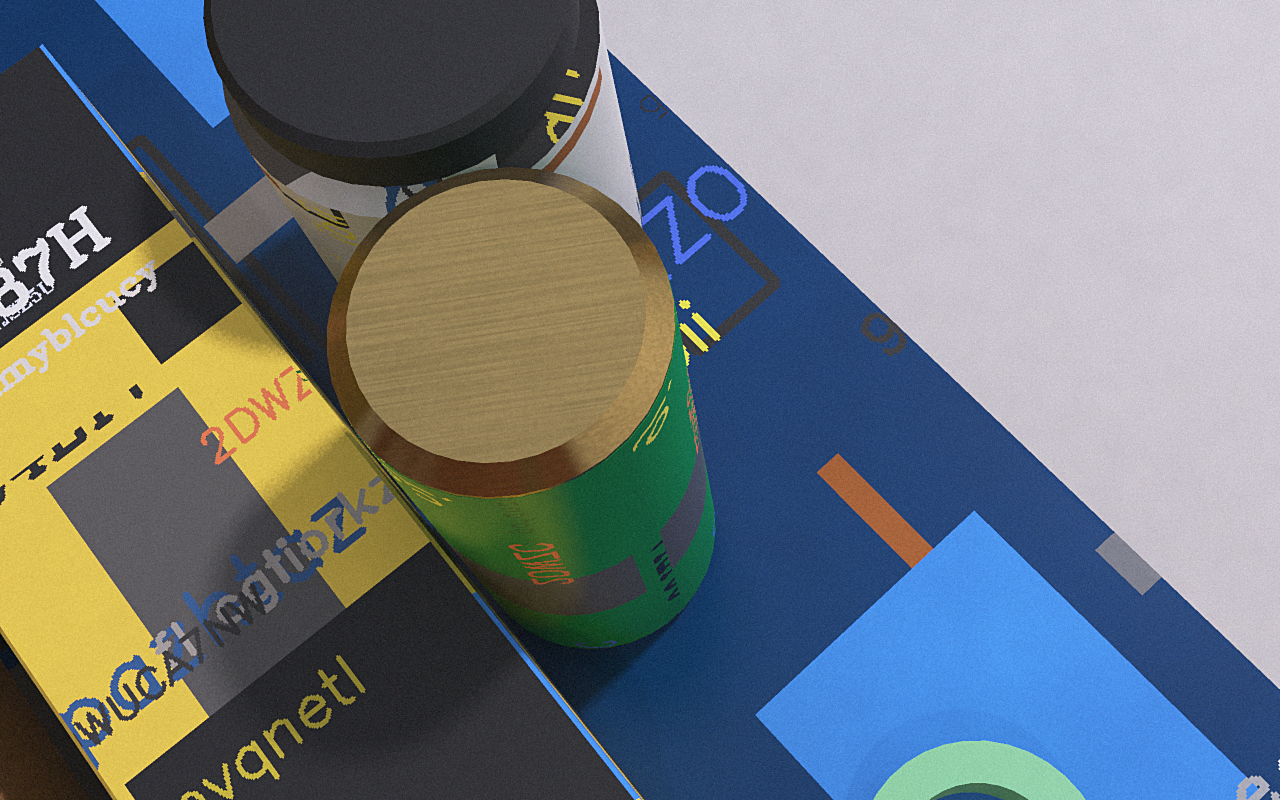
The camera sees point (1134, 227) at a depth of one hundred twenty-seven centimetres.
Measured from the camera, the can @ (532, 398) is twenty-five centimetres away.
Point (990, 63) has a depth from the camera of one hundred thirty-two centimetres.
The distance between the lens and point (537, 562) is twenty-nine centimetres.
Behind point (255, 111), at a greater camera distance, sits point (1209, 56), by one hundred two centimetres.
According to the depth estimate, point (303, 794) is twenty-nine centimetres from the camera.
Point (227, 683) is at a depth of thirty centimetres.
